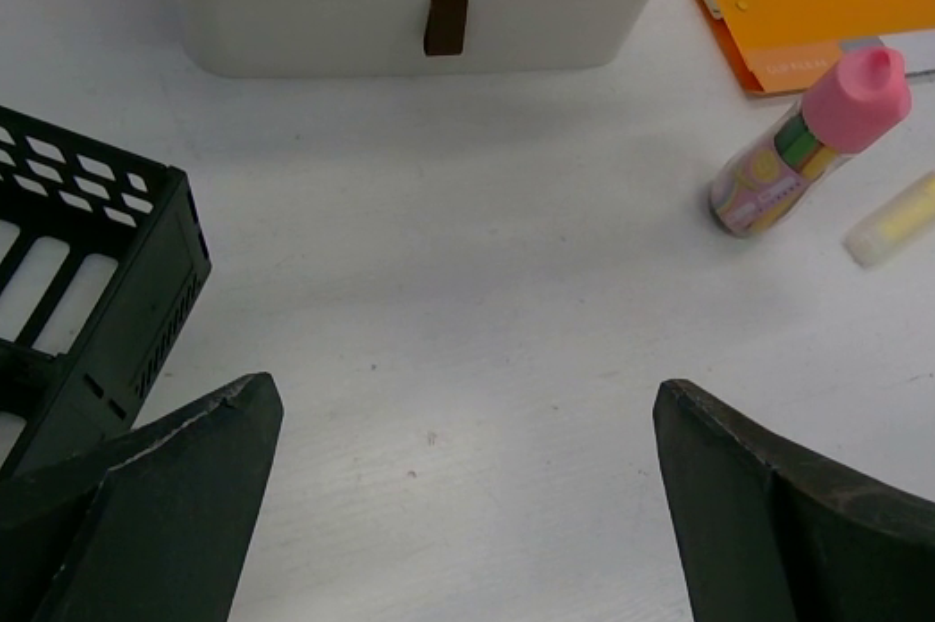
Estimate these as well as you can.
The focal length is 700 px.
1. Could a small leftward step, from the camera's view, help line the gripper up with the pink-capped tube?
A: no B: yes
A: no
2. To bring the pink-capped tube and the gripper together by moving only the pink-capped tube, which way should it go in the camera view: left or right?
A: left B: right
A: left
